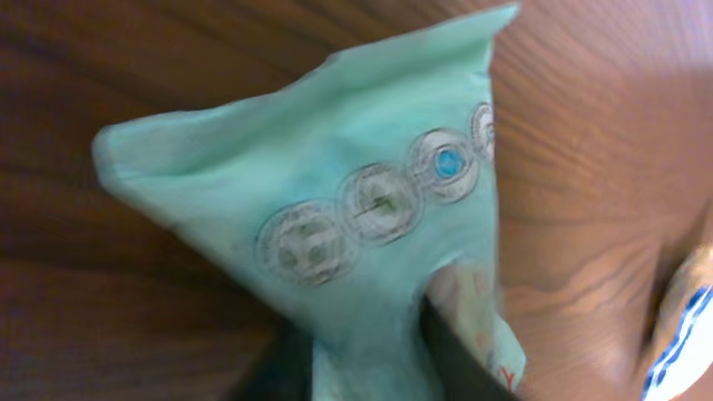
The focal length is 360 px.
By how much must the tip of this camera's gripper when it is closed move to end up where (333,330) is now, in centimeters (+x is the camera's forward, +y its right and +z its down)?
(-0.5, -0.5, -0.2)

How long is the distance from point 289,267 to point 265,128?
31 mm

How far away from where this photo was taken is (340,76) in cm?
8.8

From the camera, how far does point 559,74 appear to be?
16.4 cm

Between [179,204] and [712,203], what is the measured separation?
2.101 feet

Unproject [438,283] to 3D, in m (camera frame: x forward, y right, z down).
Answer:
(0.104, 0.025, 0.024)

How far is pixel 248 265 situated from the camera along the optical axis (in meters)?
0.08

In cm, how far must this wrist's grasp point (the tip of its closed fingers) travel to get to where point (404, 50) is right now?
7.7

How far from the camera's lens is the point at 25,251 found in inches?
2.37

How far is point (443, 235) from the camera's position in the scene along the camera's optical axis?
10.6cm

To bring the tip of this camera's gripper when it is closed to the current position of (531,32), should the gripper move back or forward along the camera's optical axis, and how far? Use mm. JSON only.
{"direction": "forward", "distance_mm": 49}

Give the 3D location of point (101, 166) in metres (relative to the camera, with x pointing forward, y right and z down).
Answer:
(0.065, -0.045, -0.006)

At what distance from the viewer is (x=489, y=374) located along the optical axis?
58mm

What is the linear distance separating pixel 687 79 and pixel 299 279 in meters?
0.39

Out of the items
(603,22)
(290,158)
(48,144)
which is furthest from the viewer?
(603,22)

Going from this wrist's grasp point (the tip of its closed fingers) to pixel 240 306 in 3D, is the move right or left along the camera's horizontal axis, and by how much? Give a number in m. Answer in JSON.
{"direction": "left", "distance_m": 0.027}

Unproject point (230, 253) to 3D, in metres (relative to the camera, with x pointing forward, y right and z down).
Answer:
(0.077, -0.026, 0.012)

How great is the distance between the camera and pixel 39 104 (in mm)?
58

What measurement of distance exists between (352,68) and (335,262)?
1.87 inches

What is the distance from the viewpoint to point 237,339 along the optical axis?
87 mm

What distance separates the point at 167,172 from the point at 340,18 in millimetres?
55

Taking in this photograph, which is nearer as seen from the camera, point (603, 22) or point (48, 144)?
point (48, 144)

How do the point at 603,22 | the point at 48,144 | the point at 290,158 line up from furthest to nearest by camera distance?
the point at 603,22 → the point at 290,158 → the point at 48,144

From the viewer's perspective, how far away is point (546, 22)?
149 millimetres

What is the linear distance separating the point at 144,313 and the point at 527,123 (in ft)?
0.50

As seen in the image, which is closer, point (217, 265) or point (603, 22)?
point (217, 265)
